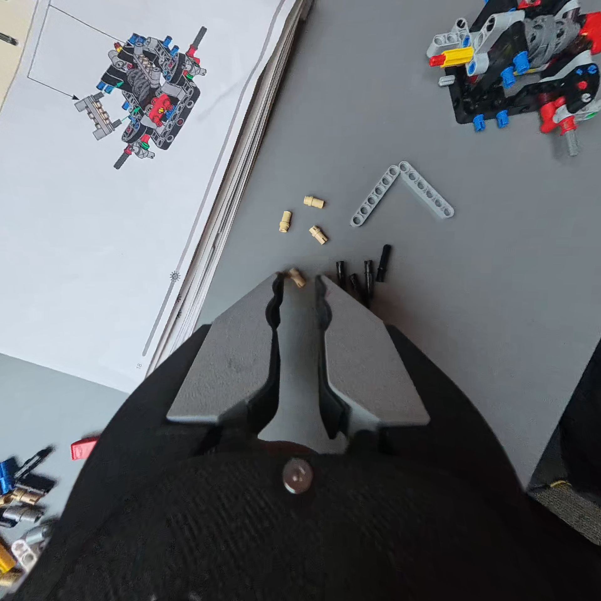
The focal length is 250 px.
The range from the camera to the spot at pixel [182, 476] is 5 cm.
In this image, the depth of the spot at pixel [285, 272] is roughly 16 cm.
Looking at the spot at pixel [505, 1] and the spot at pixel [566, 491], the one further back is the spot at pixel [566, 491].
